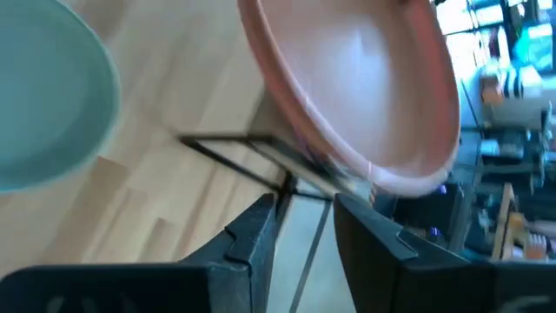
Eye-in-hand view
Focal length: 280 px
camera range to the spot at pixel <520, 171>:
342.4 centimeters.
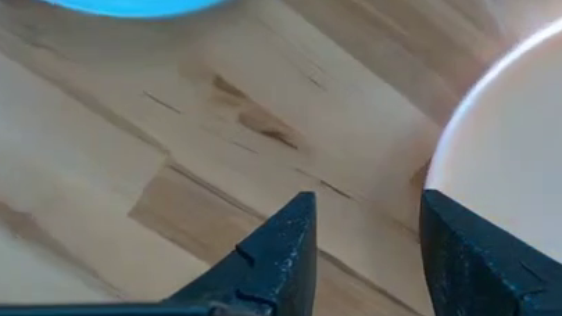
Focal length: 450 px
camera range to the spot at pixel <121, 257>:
25.0 centimeters.
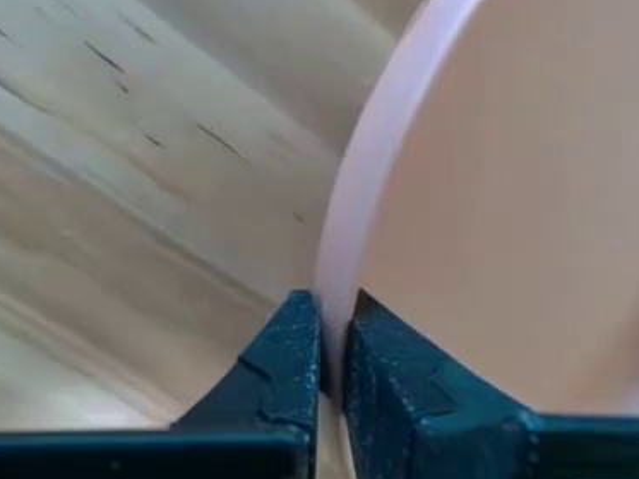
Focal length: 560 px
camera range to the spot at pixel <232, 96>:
18.2 centimeters.
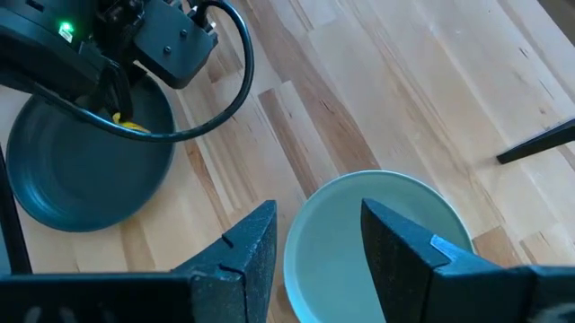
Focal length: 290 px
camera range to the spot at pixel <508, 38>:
34.0 centimeters.
